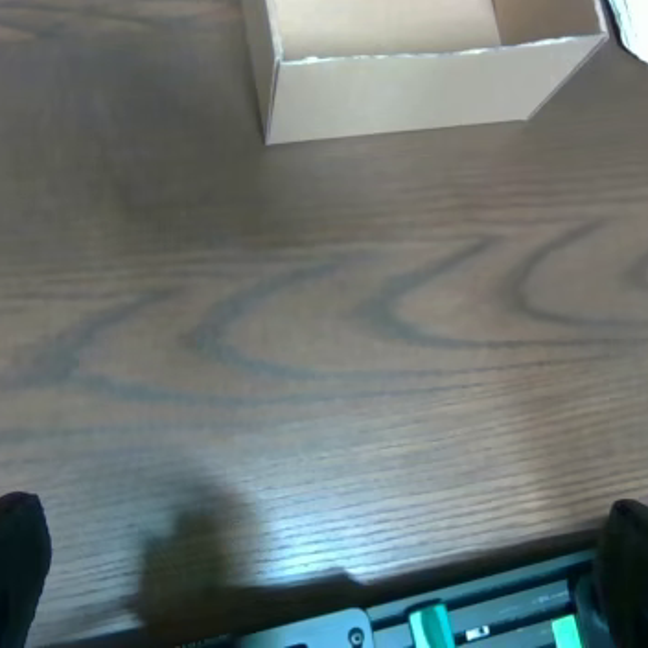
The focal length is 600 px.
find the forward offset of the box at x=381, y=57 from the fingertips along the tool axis That'd be 26.6cm.
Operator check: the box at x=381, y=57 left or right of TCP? Right, no doubt.
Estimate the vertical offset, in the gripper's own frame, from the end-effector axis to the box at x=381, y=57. It's 5.7cm up in the gripper's frame.
